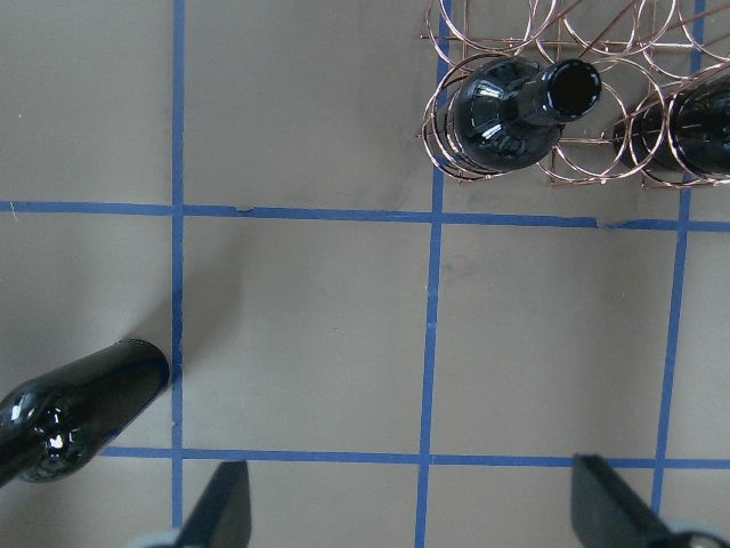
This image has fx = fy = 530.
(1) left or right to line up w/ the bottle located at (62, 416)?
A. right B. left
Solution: B.
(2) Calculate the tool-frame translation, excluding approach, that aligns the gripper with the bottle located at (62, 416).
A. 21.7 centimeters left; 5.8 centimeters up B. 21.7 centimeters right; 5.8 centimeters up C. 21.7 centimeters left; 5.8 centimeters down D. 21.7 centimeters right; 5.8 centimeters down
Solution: C.
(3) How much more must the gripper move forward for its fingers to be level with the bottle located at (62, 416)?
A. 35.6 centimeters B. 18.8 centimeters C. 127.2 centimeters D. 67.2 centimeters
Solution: B.
